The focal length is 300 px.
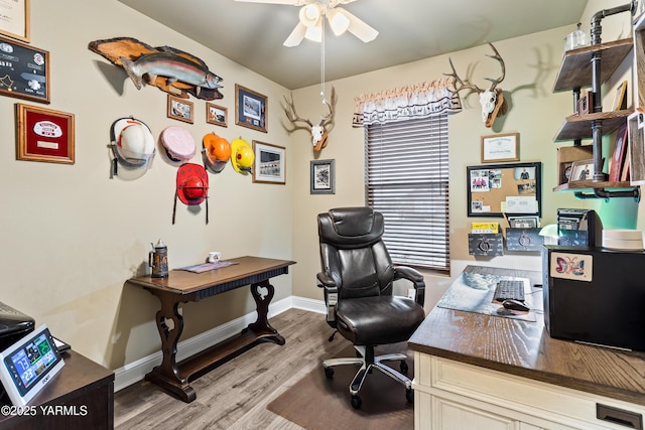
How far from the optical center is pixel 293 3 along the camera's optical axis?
1780mm

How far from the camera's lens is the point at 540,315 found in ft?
4.18

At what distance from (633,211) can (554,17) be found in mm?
1727

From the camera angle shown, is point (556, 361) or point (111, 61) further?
point (111, 61)

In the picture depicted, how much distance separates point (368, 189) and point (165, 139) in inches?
78.1

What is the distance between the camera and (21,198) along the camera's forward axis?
5.48 ft

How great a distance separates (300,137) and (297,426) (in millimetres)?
2853

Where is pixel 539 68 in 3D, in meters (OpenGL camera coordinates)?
(1.74, 1.17, -2.41)

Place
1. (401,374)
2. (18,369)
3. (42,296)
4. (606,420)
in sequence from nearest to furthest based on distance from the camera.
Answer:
(606,420) < (18,369) < (42,296) < (401,374)

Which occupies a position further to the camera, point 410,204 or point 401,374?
point 410,204

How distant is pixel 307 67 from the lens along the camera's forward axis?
3.07m

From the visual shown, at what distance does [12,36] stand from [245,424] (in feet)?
8.18

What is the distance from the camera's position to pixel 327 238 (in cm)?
244

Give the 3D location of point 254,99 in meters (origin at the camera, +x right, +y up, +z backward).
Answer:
(-0.71, 1.21, -3.14)

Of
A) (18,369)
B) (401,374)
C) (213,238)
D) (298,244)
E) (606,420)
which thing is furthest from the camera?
(298,244)

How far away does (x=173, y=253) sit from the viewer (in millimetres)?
2422

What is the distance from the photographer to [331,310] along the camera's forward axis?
6.73 ft

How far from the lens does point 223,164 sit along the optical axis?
2768mm

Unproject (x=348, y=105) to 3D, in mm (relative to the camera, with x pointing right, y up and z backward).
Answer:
(282, 1204, -3303)

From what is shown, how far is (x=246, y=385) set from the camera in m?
2.12

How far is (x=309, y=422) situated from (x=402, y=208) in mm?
2075

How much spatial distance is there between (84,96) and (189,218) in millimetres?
1075

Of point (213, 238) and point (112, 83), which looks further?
point (213, 238)
